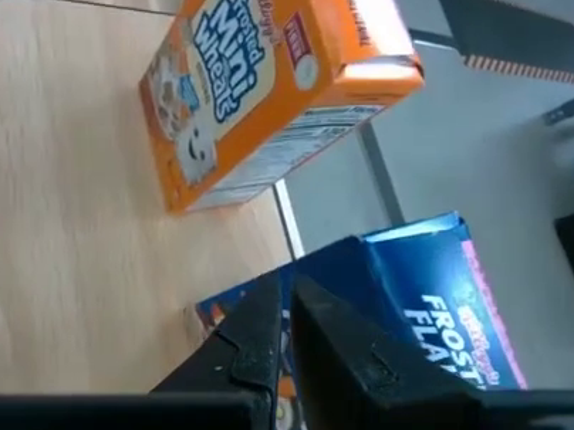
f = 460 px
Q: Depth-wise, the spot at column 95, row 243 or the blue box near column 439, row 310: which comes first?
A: the blue box near column 439, row 310
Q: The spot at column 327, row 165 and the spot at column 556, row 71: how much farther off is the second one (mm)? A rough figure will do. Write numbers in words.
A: one thousand one hundred thirty-one millimetres
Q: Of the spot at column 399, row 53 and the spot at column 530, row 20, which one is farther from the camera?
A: the spot at column 530, row 20
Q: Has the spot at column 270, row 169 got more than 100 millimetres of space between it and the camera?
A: yes
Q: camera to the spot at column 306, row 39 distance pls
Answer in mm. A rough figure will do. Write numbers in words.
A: one hundred thirty-four millimetres
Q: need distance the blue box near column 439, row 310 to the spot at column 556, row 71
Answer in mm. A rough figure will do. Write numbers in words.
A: two thousand nine hundred seventy-seven millimetres
